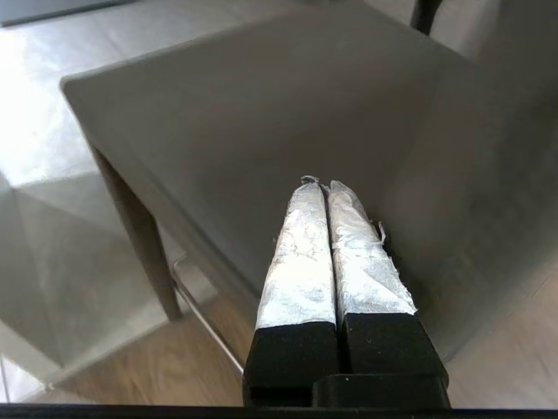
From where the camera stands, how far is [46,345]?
0.744 metres

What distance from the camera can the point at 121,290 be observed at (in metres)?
0.891

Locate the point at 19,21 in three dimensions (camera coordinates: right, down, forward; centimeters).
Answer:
(-118.1, -85.4, 174.8)

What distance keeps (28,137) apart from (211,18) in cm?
106.8

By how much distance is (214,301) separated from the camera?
869 mm

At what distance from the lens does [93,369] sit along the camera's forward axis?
76.3 cm

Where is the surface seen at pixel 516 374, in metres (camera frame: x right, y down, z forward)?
(0.501, 0.348, 0.773)

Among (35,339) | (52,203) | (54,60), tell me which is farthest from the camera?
(54,60)

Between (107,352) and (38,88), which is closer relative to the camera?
(107,352)

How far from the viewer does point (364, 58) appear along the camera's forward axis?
1.429 ft

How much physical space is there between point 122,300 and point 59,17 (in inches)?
63.45

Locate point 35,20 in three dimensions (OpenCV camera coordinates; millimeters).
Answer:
(-1129, -874, 1776)

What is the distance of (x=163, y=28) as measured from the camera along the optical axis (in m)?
1.801

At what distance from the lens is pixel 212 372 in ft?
2.515

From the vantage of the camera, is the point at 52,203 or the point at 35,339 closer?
the point at 35,339

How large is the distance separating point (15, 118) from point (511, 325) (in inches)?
63.86

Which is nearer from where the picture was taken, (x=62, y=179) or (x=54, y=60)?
(x=62, y=179)

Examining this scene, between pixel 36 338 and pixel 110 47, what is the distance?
137.2 centimetres

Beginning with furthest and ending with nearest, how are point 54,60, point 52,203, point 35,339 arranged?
point 54,60
point 52,203
point 35,339

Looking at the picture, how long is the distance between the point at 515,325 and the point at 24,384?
3.447ft

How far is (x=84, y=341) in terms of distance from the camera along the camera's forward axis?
80.2 centimetres

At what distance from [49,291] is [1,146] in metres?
0.624

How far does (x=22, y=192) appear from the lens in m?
1.091
